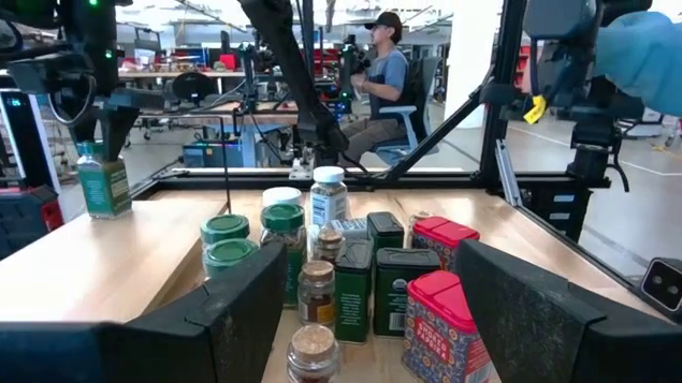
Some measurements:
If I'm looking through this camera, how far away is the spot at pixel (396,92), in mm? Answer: 2102 millimeters
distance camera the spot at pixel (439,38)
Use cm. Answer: 404.9 centimeters
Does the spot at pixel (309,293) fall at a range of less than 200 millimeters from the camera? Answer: No
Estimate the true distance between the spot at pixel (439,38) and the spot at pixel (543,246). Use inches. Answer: 160.6 inches
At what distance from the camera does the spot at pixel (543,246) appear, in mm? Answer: 523 millimeters
